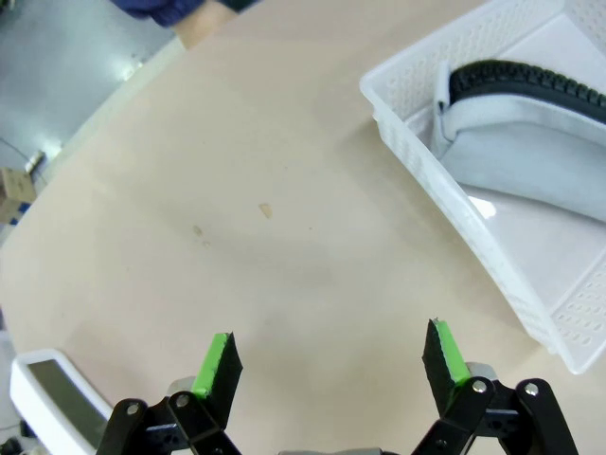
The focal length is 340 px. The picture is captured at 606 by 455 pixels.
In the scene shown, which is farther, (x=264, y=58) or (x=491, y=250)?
(x=264, y=58)

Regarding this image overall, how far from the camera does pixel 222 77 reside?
0.288 m

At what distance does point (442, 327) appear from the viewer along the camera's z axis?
122mm

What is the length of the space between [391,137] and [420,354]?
0.504ft

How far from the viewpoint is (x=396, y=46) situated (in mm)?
260

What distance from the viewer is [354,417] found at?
0.754 ft

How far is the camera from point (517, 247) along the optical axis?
0.221 m

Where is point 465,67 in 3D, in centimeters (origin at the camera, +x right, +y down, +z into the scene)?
(9.5, -9.6, 16.9)

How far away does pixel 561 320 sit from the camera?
0.192m

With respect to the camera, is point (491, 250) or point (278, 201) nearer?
point (491, 250)

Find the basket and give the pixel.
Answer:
(454, 213)

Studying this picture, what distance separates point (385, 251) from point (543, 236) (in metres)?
0.127

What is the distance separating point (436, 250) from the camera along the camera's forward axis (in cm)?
23.5

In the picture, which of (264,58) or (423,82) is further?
(264,58)

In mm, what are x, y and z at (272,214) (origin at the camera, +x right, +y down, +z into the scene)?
(-23, -14, 261)

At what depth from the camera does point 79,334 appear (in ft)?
0.932

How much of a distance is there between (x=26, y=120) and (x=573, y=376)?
205.7 cm

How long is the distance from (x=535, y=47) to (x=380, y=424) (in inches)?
13.85
